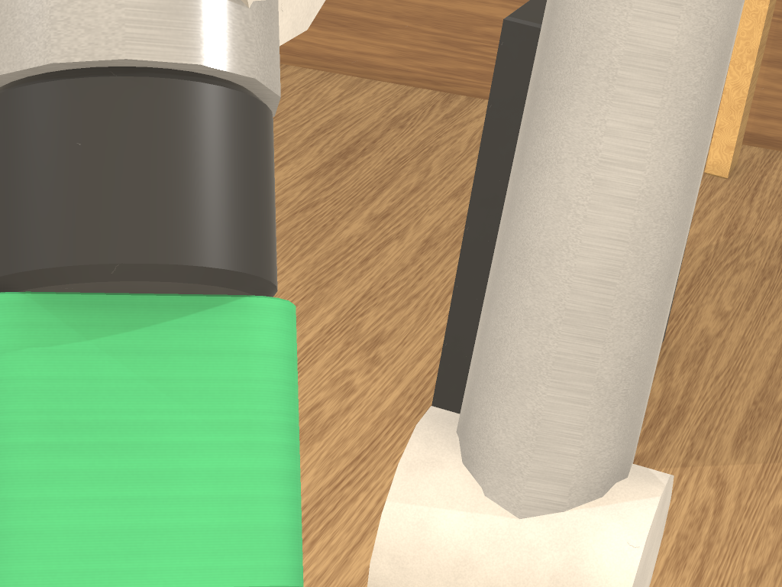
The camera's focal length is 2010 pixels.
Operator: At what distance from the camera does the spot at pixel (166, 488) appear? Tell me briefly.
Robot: Depth: 404mm.
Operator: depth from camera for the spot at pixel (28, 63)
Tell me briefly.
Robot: Maybe 404mm.
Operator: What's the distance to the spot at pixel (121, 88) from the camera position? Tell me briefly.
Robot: Roughly 401mm from the viewpoint.
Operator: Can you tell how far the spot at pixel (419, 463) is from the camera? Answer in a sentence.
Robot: The camera is 748mm from the spot at pixel (419, 463).
